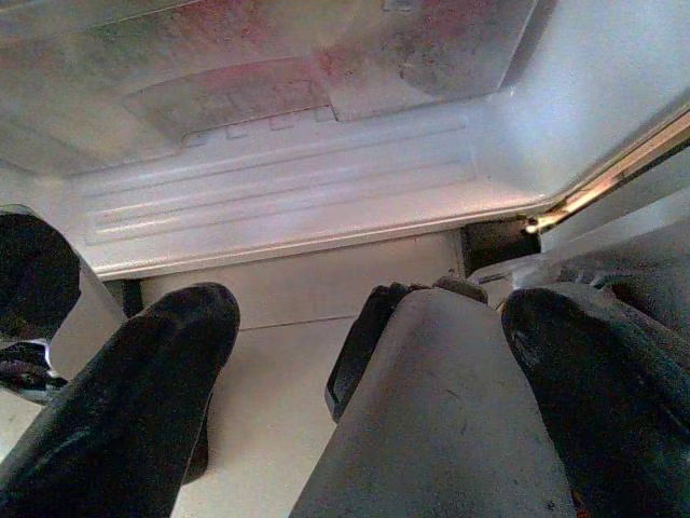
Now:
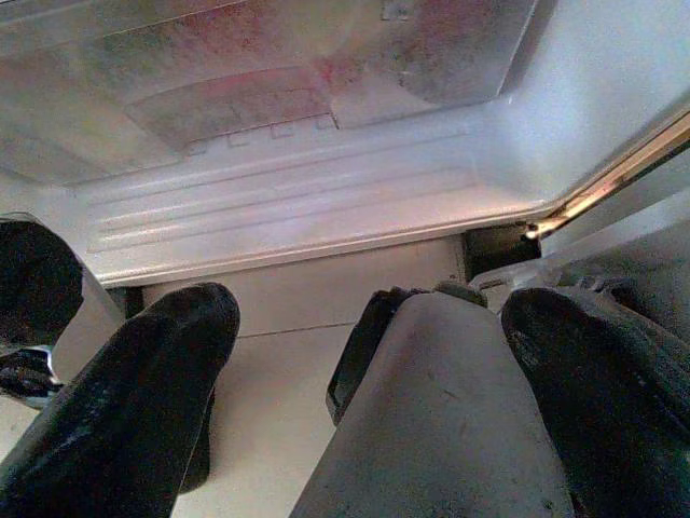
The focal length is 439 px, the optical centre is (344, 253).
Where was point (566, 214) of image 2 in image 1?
[566, 208]
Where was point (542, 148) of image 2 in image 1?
[543, 142]
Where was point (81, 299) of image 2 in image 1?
[78, 293]
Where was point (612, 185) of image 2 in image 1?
[613, 180]
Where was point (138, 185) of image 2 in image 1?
[136, 177]
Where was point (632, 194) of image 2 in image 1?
[632, 191]
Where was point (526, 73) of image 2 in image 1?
[528, 67]
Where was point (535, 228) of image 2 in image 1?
[535, 222]
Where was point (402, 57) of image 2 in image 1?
[404, 49]
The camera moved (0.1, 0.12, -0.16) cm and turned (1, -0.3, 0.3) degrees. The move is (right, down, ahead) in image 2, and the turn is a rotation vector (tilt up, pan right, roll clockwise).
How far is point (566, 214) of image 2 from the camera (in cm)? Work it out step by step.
Match in image 1: (566, 208)
Lens distortion: small
Corrected for the turn = (566, 208) rotated by (-1, 0.3, -0.3) degrees = (568, 214)
Parallax in x = 568 - 566 = 2 px, too small to triangulate
Depth ≈ 38.1 cm
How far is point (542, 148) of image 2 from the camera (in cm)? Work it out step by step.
Match in image 1: (543, 142)
Lens distortion: small
Corrected for the turn = (543, 142) rotated by (-1, 0.3, -0.3) degrees = (544, 149)
Parallax in x = 544 - 542 = 2 px, too small to triangulate
Depth ≈ 37.9 cm
